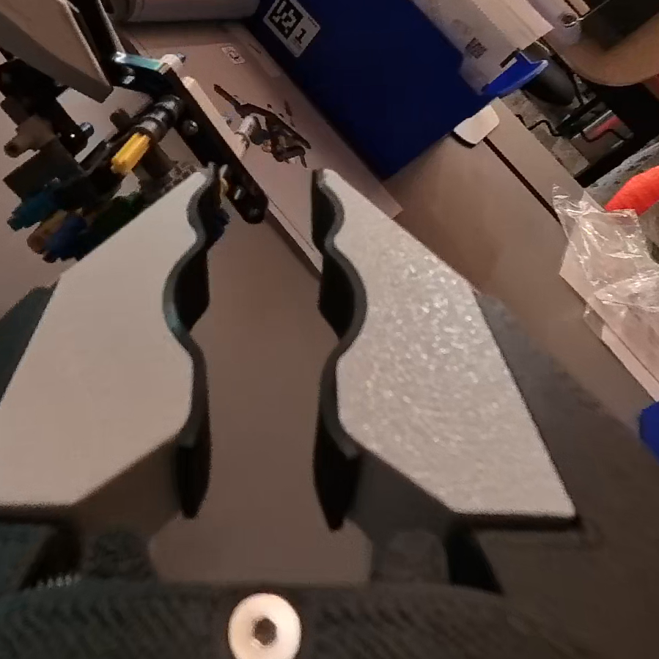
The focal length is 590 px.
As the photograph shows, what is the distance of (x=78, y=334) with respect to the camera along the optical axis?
0.083 metres

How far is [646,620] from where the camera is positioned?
64 millimetres

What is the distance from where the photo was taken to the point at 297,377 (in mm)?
277

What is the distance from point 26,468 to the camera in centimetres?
6.8

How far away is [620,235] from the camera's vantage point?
65.9 centimetres

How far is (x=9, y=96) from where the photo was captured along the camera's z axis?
0.472 feet

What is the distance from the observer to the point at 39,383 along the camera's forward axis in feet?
0.250

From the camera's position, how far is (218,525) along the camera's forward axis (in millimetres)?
218

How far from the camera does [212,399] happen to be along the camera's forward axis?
24.0cm
